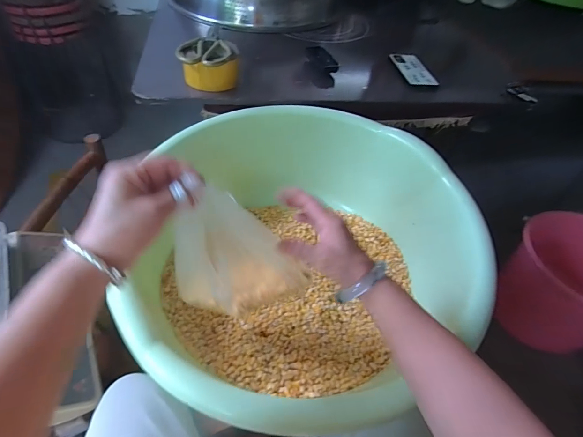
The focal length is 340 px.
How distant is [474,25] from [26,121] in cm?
196.7

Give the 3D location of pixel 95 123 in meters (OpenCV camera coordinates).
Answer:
(-0.935, -0.452, 1.565)

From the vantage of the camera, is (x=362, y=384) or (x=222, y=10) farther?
(x=222, y=10)

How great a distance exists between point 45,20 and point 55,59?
295 millimetres

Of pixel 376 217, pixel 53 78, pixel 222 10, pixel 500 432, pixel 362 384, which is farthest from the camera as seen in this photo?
pixel 53 78

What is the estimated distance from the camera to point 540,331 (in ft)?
3.437

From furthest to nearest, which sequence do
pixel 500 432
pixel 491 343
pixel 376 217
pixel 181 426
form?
pixel 491 343 > pixel 376 217 > pixel 181 426 > pixel 500 432

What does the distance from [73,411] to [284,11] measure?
1103 millimetres

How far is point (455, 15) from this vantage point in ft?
5.135

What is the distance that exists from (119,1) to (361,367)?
169.0cm

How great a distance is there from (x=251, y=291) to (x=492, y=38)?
1640 millimetres

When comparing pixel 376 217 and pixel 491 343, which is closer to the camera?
pixel 376 217

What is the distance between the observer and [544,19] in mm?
1454

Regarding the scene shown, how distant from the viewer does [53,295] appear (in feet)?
0.755

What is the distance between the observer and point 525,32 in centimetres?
146.9

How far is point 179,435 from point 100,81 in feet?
5.229

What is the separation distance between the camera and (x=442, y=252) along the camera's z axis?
618mm

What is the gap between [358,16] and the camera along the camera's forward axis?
131.8 centimetres

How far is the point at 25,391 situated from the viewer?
21.3cm

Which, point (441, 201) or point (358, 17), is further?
point (358, 17)

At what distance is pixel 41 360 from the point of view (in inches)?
8.79

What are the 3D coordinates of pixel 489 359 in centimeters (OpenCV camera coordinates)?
(66.0, 47.2, 121.6)

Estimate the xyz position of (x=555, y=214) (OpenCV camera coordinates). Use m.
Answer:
(0.847, -0.013, 1.167)
